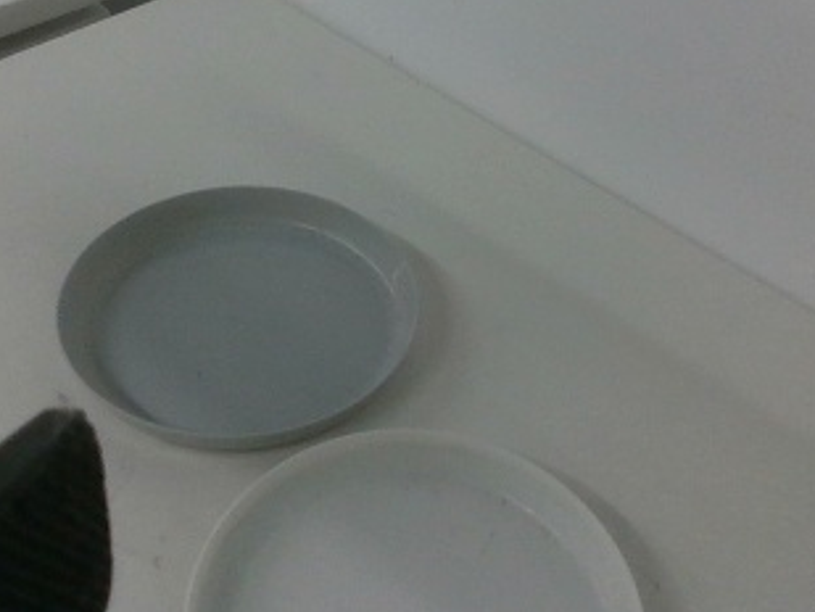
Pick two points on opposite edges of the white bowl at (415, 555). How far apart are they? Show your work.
Real size ≈ 17.8 cm
Edges: (207, 544), (615, 544)
Apparent size = 615 − 207 = 408 px
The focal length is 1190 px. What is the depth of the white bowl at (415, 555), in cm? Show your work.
Distance from the camera = focal length × real size ÷ apparent size = 1190 × 17.8 ÷ 408 = 51.9 cm
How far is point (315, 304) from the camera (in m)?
0.638
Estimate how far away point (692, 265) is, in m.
0.685
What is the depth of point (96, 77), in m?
0.777
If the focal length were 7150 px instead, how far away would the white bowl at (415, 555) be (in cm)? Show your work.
Distance from the camera = focal length × real size ÷ apparent size = 7150 × 17.8 ÷ 408 = 311.9 cm
